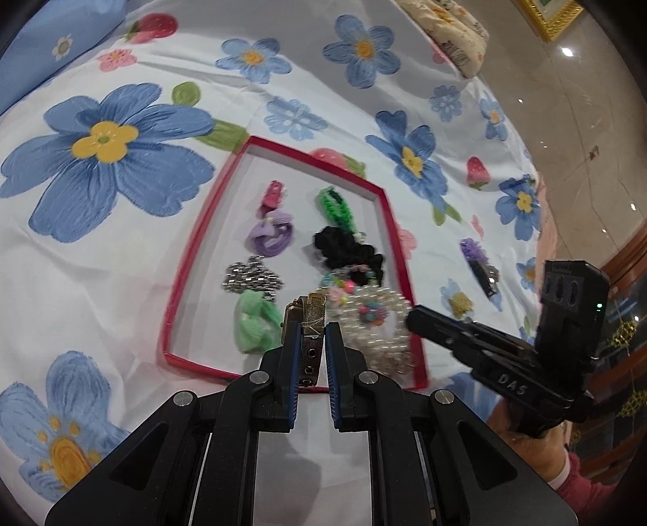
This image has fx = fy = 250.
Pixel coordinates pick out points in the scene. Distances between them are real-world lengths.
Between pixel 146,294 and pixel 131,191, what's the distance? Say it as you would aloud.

eleven centimetres

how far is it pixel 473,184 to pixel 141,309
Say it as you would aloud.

eighty-five centimetres

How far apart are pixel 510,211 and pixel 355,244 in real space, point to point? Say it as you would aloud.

seventy-six centimetres

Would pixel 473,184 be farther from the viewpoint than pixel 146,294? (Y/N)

Y

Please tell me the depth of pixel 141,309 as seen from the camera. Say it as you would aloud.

fourteen centimetres

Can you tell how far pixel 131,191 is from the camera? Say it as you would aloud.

eighteen centimetres

